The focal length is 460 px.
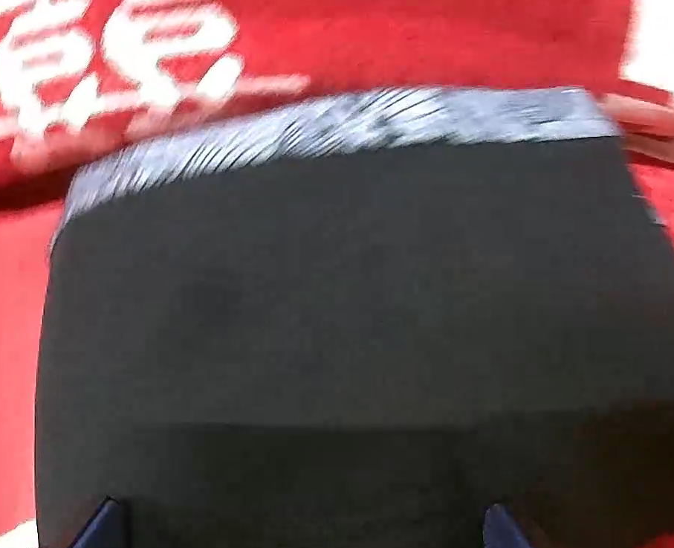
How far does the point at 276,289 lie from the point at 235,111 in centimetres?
13.7

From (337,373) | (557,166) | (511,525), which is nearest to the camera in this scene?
(511,525)

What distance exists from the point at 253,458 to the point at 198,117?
0.20 meters

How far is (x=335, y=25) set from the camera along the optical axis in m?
0.22

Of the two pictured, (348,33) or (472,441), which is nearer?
(472,441)

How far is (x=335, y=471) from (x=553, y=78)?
26.4 cm

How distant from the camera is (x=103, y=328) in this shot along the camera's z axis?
148 mm

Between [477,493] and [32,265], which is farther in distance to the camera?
[32,265]

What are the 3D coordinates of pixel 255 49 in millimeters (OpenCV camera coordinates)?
(-41, -124, 224)

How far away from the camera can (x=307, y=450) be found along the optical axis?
12.6cm

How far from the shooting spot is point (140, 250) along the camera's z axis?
16.5cm

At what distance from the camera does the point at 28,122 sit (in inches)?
8.58

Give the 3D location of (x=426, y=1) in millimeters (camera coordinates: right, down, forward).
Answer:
(50, -151, 215)

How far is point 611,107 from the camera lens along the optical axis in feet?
0.87

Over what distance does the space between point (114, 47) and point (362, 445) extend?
23.3 cm

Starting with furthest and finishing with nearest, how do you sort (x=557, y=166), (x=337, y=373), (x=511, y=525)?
(x=557, y=166) > (x=337, y=373) > (x=511, y=525)

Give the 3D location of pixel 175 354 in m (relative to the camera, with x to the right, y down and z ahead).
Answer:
(-0.053, 0.025, 0.142)

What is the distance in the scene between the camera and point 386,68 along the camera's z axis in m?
0.24

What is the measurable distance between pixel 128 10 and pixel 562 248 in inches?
9.40

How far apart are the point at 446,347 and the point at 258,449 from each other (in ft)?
0.22

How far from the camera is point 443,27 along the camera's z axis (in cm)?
22.5

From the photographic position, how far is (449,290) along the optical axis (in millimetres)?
157

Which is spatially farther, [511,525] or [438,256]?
[438,256]
